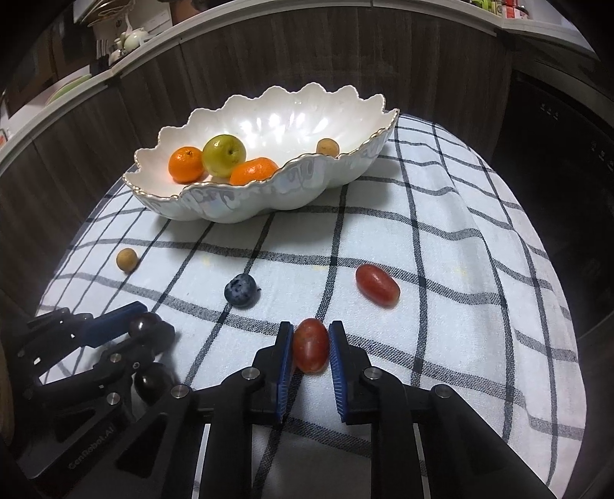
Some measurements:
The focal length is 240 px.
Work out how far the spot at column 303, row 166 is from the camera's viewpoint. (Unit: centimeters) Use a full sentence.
The estimated depth of the spot at column 303, row 166 from the camera is 12.4 cm.

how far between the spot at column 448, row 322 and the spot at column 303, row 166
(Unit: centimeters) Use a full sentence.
The real-world distance between the spot at column 448, row 322 and the spot at column 303, row 166 is approximately 12.4 cm.

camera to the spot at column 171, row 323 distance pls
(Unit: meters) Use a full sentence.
The distance from the camera to the spot at column 171, row 323 is 0.142 m.

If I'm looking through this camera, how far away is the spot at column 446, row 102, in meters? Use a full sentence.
From where the picture was taken, the spot at column 446, row 102 is about 0.481 m away.

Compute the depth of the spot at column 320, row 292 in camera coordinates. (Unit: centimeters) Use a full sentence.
The estimated depth of the spot at column 320, row 292 from the camera is 14.8 cm.

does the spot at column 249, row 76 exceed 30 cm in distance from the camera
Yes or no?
Yes

